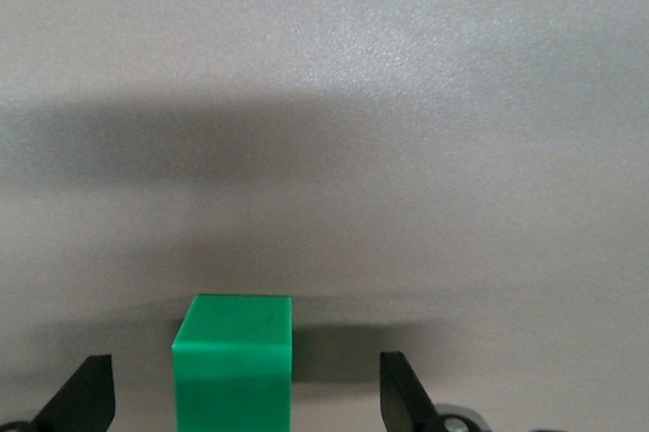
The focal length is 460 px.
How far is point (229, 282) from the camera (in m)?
0.161
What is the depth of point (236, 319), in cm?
14.7
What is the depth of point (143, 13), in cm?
14.2
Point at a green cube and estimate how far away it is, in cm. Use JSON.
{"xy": [233, 341], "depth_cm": 13.5}
